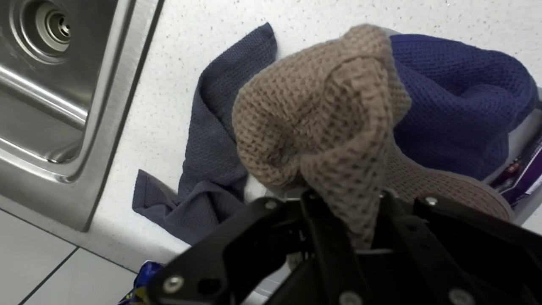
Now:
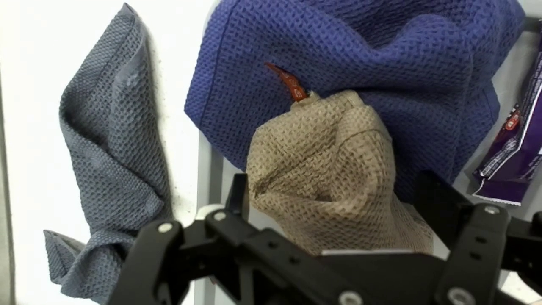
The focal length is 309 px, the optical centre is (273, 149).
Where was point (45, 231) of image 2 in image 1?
[140, 170]
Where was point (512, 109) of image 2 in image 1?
[515, 159]
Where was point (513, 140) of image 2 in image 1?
[510, 180]
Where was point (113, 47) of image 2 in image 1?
[247, 50]
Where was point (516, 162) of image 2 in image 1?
[509, 195]
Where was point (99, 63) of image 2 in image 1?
[232, 59]
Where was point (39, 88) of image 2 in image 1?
[176, 65]
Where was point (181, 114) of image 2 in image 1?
hidden
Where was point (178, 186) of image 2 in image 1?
hidden
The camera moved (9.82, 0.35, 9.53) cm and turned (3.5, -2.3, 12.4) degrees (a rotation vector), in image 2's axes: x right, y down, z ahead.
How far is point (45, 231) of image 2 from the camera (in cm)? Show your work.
Match in image 1: (140, 170)
Lens distortion: small
With the camera's turn undone = (140, 170) rotated by (-3.5, 2.3, -12.4) degrees = (163, 215)
Shift in x = 163 - 45 = 118 px
Pixels from centre = 163 - 273 = -110 px
Depth = (focal length · move right - pixels from centre · move ahead) / shift = (309 · 9.82 - (-110) · 9.53) / 118 = (3034.38 - (-1048.3)) / 118 = 4082.68 / 118 = 34.6 cm
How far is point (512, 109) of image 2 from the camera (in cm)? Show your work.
Match in image 1: (515, 159)
Lens distortion: small
With the camera's turn undone = (515, 159) rotated by (-3.5, 2.3, -12.4) degrees = (534, 123)
Shift in x = 534 - 512 = 22 px
Pixels from centre = 534 - 273 = 261 px
Depth = (focal length · move right - pixels from centre · move ahead) / shift = (309 · 9.82 - 261 · 9.53) / 22 = (3034.38 - 2487.33) / 22 = 547.05 / 22 = 24.9 cm
